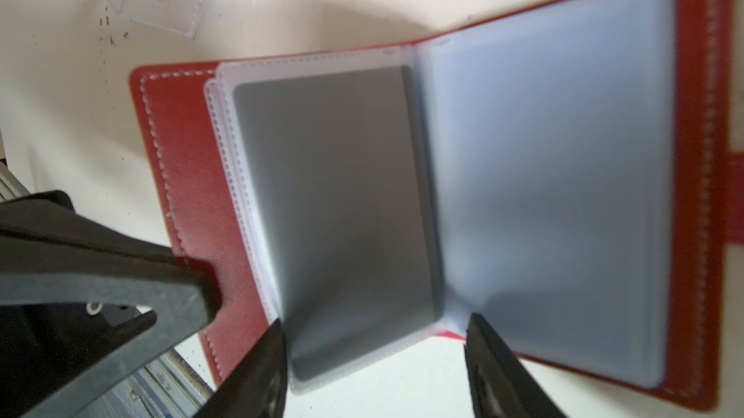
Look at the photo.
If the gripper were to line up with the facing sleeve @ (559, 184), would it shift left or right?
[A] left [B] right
B

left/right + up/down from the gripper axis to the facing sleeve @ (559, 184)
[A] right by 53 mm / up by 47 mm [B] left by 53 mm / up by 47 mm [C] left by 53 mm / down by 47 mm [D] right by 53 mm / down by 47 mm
A

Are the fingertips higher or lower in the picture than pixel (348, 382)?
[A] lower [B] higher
B

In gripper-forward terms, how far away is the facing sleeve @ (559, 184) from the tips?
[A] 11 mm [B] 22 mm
A

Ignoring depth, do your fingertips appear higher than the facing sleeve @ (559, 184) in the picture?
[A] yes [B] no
B

